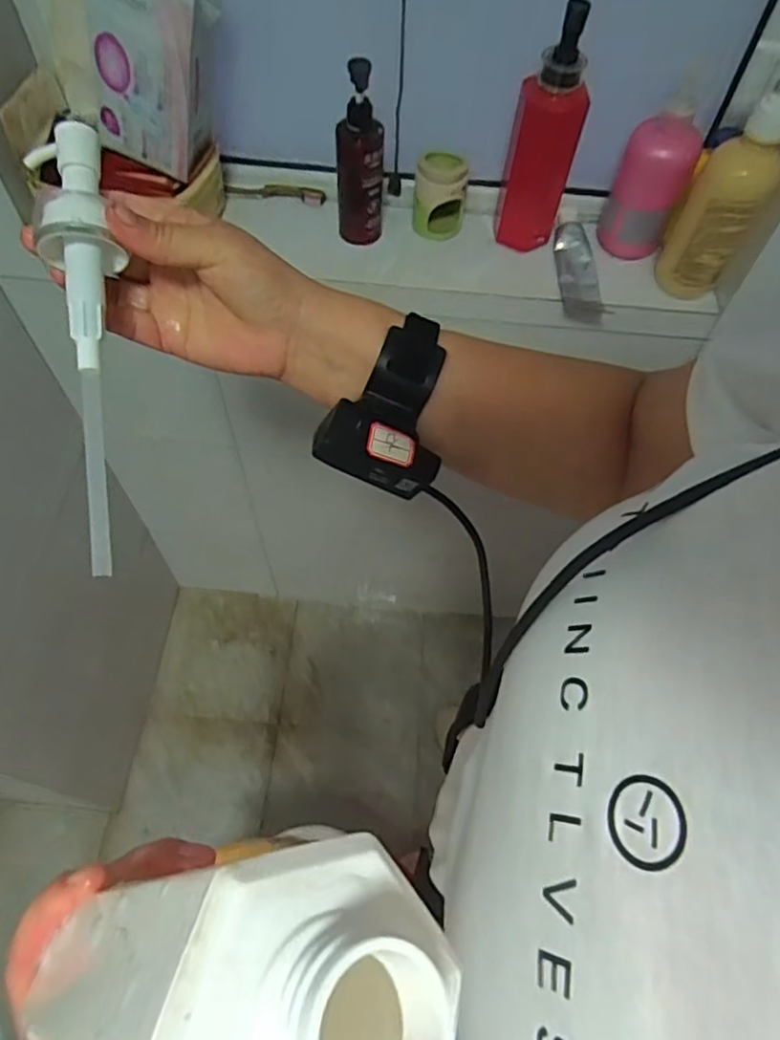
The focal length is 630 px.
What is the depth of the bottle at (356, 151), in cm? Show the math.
Edge pixels: (360, 57), (358, 246)
Physical size: about 20.2 cm
Apparent size = sqrt((360 - 358)^2 + (246 - 57)^2) = 189 px
Distance from the camera = focal length * physical size / apparent size = 630 * 20.2 / 189 = 67.3 cm
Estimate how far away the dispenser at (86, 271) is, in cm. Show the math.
Edge pixels: (38, 147), (110, 575)
Physical size: about 21.4 cm
Apparent size = sqrt((110 - 38)^2 + (575 - 147)^2) = 434 px
Distance from the camera = focal length * physical size / apparent size = 630 * 21.4 / 434 = 31.1 cm
